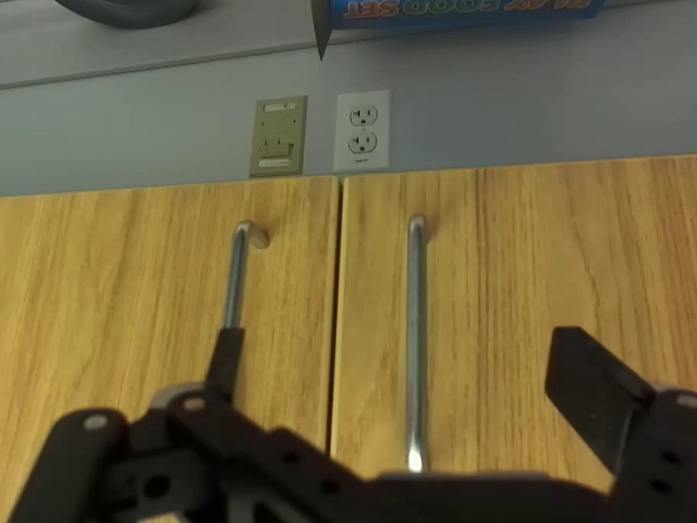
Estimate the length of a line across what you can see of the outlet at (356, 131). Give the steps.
Actual span ≈ 6.6 cm
Edges: (336, 131), (389, 131)
Span in pixels = 389 − 336 = 53 px
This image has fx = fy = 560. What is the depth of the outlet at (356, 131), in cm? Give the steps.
Distance = focal length × actual span ÷ span in pixels = 560 × 6.6 ÷ 53 = 69.7 cm
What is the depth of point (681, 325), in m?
0.221
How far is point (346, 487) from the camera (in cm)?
8.5
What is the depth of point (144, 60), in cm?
83.3
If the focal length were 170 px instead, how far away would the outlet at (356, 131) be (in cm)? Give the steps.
Distance = focal length × actual span ÷ span in pixels = 170 × 6.6 ÷ 53 = 21.2 cm
